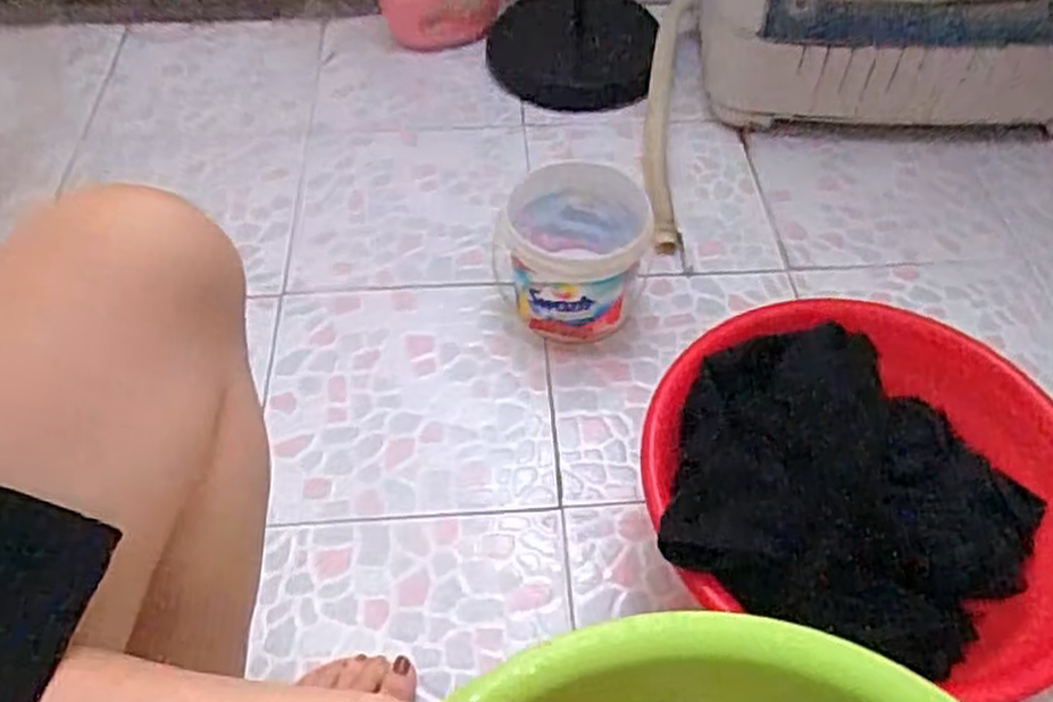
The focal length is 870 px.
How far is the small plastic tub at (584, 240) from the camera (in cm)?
95.5
